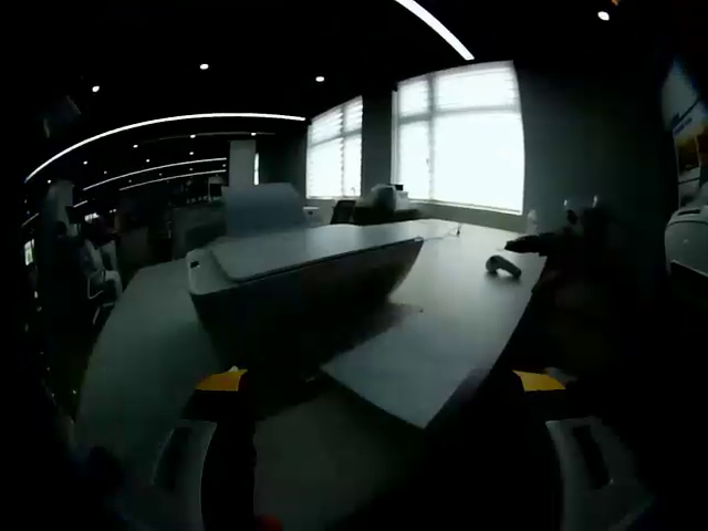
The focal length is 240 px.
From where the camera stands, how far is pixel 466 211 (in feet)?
7.814

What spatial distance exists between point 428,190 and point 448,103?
3.854 ft

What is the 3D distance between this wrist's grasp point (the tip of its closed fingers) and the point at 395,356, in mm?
168

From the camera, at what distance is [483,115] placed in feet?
6.333

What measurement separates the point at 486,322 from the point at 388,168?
3.009 metres

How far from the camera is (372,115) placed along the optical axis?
9.859 feet

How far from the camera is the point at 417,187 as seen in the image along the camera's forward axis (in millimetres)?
2856

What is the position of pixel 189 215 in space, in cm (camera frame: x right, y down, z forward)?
(-98.3, -28.5, 96.0)

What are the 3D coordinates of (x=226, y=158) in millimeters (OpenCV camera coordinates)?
(-3677, -2760, 4613)

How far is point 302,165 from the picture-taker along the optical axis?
188.97 inches

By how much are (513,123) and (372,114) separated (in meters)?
2.108

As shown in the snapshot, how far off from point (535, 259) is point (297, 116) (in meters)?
4.952

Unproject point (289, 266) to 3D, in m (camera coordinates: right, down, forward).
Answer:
(-0.097, -0.002, 0.266)

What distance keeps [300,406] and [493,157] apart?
2.605 meters

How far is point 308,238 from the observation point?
435mm

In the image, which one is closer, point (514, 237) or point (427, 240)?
point (427, 240)

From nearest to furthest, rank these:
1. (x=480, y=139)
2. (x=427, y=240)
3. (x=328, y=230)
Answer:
(x=328, y=230) → (x=427, y=240) → (x=480, y=139)

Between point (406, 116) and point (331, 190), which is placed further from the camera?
point (331, 190)

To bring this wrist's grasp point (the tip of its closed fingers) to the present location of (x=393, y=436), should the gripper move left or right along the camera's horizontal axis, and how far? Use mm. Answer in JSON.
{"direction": "right", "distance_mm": 25}

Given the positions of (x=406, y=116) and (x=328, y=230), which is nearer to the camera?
(x=328, y=230)

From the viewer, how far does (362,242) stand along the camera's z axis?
0.394 meters

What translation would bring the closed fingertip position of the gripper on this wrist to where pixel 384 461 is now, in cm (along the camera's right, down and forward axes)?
(1.5, 13.4, 4.1)

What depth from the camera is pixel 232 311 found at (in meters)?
0.222

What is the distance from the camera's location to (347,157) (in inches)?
145.93

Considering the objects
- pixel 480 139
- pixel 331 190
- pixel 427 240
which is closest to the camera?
pixel 427 240

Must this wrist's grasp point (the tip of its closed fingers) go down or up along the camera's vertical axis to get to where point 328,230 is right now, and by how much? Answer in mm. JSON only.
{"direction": "up", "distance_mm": 136}

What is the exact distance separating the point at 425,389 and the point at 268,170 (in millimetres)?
6886
